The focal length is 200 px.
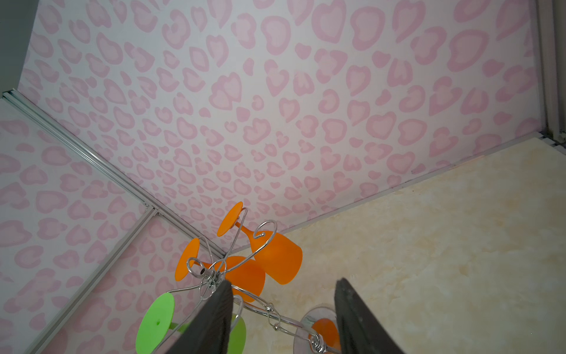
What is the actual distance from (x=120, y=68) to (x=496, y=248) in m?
0.979

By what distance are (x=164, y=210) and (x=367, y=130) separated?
869 millimetres

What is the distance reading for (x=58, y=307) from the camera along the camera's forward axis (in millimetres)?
580

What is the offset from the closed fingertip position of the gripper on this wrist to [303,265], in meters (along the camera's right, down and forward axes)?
(0.071, 0.211, 0.535)

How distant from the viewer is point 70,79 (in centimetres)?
61.2

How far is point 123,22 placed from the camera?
19.72 inches

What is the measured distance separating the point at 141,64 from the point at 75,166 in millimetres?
479

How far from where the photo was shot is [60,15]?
513 mm

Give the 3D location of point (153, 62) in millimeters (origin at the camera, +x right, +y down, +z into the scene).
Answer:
(-354, -298, 547)

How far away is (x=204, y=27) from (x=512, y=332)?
0.786 meters

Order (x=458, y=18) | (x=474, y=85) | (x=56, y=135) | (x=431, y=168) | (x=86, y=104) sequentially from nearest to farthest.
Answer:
(x=458, y=18)
(x=474, y=85)
(x=431, y=168)
(x=86, y=104)
(x=56, y=135)

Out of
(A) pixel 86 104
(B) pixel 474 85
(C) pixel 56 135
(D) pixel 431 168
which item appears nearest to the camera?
(B) pixel 474 85

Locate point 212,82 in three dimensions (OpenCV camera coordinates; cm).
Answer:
(-19.0, -24.8, 54.7)

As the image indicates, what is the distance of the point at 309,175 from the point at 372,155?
0.197 meters

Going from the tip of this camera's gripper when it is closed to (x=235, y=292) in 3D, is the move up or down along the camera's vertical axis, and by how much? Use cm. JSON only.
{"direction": "down", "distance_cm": 15.4}

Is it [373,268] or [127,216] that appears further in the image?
[127,216]

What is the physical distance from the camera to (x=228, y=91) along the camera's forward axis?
55.3 centimetres

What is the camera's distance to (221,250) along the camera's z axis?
3.360ft

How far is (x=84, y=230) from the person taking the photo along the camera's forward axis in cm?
68.2

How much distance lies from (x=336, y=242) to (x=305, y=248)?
0.372 feet

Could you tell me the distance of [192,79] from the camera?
55.3 centimetres

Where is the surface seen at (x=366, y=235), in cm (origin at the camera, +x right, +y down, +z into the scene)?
(23.9, 15.0, 55.5)

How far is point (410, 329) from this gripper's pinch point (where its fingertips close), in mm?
423

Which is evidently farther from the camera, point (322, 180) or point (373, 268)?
point (322, 180)

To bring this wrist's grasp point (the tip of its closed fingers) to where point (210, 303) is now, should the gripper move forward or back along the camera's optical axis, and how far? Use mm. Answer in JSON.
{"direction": "back", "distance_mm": 18}

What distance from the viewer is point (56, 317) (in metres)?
0.559

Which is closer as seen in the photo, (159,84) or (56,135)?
(159,84)
